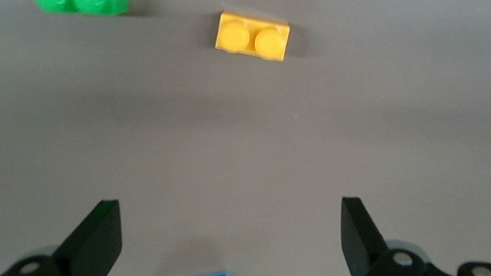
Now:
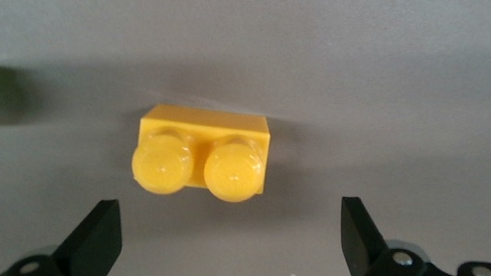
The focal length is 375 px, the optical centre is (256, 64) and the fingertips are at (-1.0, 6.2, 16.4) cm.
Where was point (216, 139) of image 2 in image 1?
[261, 28]
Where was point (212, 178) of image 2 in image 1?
[259, 45]
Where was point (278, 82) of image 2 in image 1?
[296, 2]
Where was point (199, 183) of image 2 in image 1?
[251, 49]
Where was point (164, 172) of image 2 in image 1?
[234, 40]
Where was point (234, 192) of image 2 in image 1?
[269, 54]
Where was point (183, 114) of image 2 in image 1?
[242, 15]
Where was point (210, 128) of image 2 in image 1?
[258, 22]
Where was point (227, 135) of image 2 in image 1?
[267, 26]
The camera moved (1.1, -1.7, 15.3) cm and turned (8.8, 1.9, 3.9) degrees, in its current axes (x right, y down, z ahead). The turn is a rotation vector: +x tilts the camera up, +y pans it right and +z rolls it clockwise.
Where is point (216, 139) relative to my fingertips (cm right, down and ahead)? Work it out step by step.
In image 1: (261, 28)
Lens distortion: small
With the camera's turn undone = (261, 28) rotated by (-8.8, -1.9, -3.9) degrees = (248, 86)
Shift in y = 86 − 139 = -53 px
Pixels from centre = 86 − 64 = 22 px
Depth = (focal length × move down − pixels from centre × move ahead) / shift = (375 × (-1.7) − 22 × 15.3) / (-53) = (-637.5 − 336.6) / (-53) = -974.1 / (-53) = 18.4 cm
Right of the camera = (x − centre x) × depth / focal length = (216 − 256) × 18.4 / 375 = -2.0 cm
Down from the camera = (y − centre y) × depth / focal length = (139 − 64) × 18.4 / 375 = 3.7 cm
Offset = (right, down, depth) − fingertips = (-2.0, 3.7, 18.4) − (-1.0, 6.2, 16.4) = (-1.0, -2.5, 2.0) cm
Between the fingers? no
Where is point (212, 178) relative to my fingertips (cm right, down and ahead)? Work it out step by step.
In image 1: (259, 45)
Lens distortion: small
With the camera's turn undone = (259, 45) rotated by (-8.8, -1.9, -3.9) degrees = (247, 103)
Shift in y = 103 − 178 = -75 px
Pixels from centre = 103 − 64 = 39 px
Depth = (focal length × move down − pixels from centre × move ahead) / shift = (375 × (-1.7) − 39 × 15.3) / (-75) = (-637.5 − 596.7) / (-75) = -1234.2 / (-75) = 16.5 cm
Right of the camera = (x − centre x) × depth / focal length = (212 − 256) × 16.5 / 375 = -1.9 cm
Down from the camera = (y − centre y) × depth / focal length = (178 − 64) × 16.5 / 375 = 5.0 cm
Offset = (right, down, depth) − fingertips = (-1.9, 5.0, 16.5) − (-1.0, 6.2, 16.4) = (-0.9, -1.2, 0.1) cm
Between the fingers? maybe
